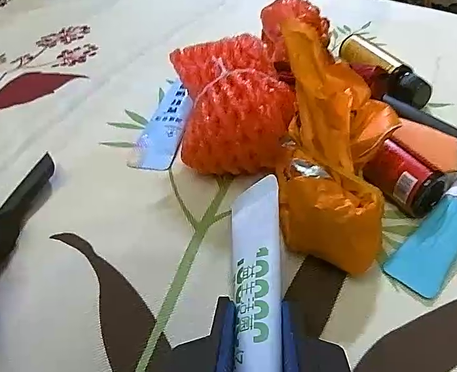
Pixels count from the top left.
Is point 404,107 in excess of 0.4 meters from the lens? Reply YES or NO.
NO
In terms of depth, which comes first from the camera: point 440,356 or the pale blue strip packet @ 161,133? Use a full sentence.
Of point 440,356 and the pale blue strip packet @ 161,133, nearest the camera position is point 440,356.
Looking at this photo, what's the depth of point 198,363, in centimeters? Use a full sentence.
From the viewpoint of this photo, point 198,363 is 8.8 centimeters away.
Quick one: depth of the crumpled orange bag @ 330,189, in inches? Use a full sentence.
The crumpled orange bag @ 330,189 appears at a camera distance of 5.3 inches.
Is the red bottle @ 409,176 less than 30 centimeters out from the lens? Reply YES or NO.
YES
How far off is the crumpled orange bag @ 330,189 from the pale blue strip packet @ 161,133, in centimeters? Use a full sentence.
The segment joining the pale blue strip packet @ 161,133 and the crumpled orange bag @ 330,189 has a length of 10.8 centimeters.
